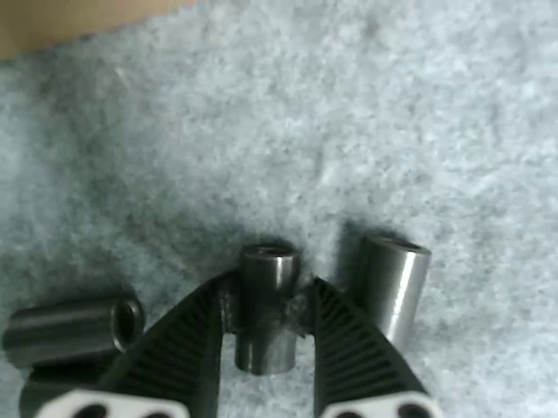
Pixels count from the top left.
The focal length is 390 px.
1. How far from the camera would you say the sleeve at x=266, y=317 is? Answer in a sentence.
It's 103 mm away.
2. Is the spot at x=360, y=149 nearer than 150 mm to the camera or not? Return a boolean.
True
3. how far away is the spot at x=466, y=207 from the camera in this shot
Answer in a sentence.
It's about 110 mm away.
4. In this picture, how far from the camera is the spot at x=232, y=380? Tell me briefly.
Estimated at 121 mm.
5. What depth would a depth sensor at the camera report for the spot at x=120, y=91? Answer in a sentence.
It's about 110 mm away.
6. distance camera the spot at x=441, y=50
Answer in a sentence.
The spot at x=441, y=50 sits about 104 mm away.
